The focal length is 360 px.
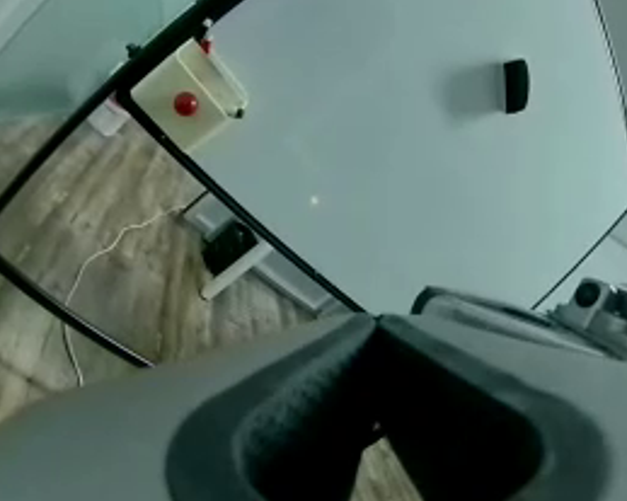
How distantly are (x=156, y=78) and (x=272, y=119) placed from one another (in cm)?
20.4

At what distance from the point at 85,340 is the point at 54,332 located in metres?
0.123

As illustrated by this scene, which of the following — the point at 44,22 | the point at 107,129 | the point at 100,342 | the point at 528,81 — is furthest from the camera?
the point at 107,129

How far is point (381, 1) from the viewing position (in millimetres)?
475

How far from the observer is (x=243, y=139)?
577 mm

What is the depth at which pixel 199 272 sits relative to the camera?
83.80 inches

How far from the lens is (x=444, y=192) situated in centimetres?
72.2

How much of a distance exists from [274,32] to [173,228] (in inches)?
70.92

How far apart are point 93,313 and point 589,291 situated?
1484 mm

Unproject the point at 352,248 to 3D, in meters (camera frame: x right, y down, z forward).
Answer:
(0.078, -0.003, 0.755)

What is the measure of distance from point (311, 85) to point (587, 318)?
498mm

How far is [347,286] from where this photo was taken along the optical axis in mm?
815

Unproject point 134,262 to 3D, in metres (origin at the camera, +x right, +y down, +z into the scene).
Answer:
(-0.815, 0.084, 1.672)

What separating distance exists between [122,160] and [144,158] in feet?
0.820

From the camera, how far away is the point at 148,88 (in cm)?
41.6

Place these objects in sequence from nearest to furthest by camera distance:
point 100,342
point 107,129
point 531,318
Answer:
point 531,318 → point 100,342 → point 107,129

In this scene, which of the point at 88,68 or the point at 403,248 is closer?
the point at 403,248

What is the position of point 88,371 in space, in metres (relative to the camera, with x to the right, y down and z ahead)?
(-0.711, 0.416, 1.143)

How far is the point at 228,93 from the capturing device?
479 millimetres

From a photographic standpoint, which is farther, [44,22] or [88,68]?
[88,68]

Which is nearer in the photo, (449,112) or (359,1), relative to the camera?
(359,1)

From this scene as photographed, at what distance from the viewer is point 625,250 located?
7.215 feet

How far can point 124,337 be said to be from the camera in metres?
1.397
